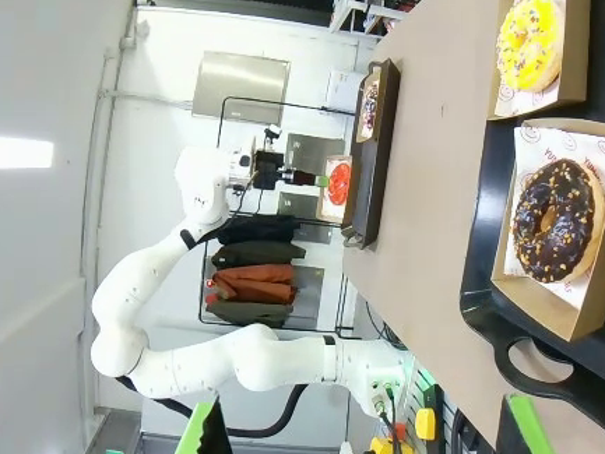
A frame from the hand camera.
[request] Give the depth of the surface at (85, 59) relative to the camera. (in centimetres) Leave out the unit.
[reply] 337.0
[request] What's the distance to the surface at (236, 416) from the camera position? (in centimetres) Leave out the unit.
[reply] 428.5
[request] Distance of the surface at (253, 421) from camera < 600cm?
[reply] yes
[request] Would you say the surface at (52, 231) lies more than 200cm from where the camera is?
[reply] yes
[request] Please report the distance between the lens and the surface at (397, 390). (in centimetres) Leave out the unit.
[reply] 107.8
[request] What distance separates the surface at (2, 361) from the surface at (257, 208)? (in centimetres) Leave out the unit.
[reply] 244.9
